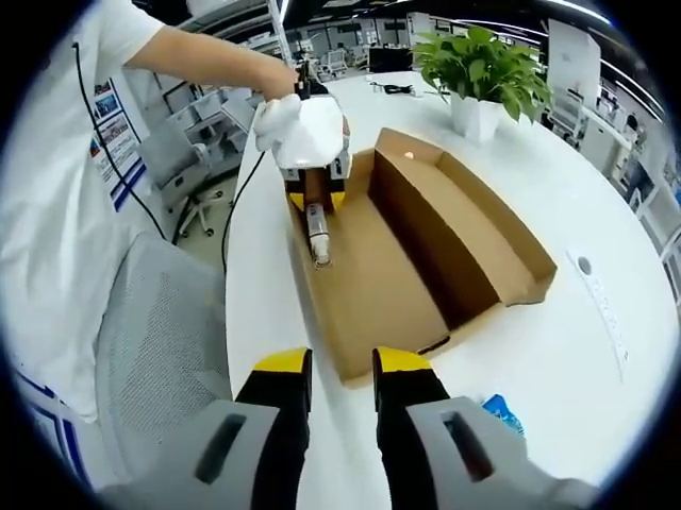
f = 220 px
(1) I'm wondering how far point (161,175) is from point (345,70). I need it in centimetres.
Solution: 482.5
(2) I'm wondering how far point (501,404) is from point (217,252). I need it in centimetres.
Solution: 175.8
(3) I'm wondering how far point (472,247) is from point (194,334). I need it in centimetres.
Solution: 36.4
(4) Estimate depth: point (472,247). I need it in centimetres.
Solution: 20.6
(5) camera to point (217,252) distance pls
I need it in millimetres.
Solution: 1509
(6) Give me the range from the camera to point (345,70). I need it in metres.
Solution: 4.124
